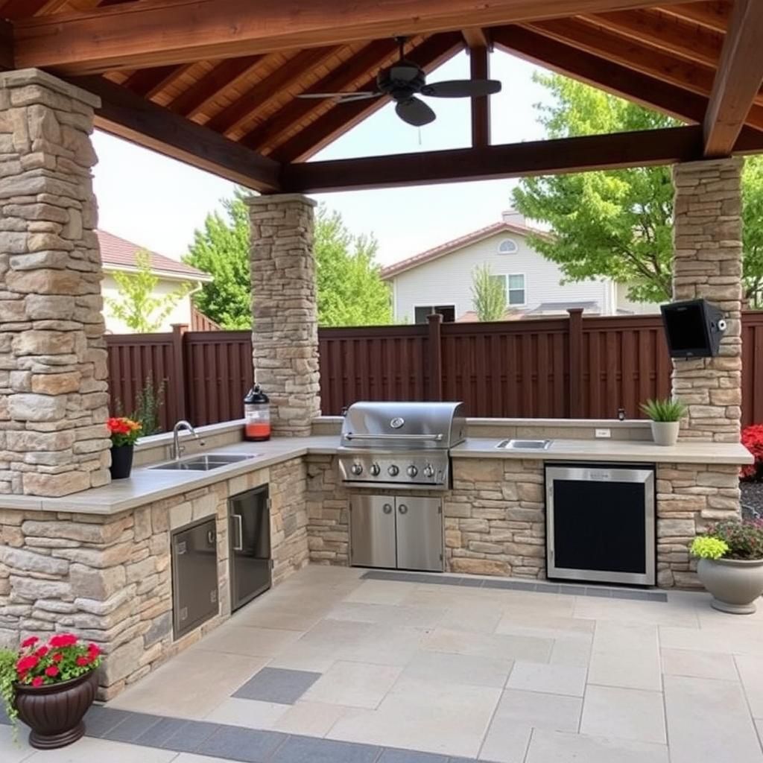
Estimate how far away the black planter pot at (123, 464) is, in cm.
390.8
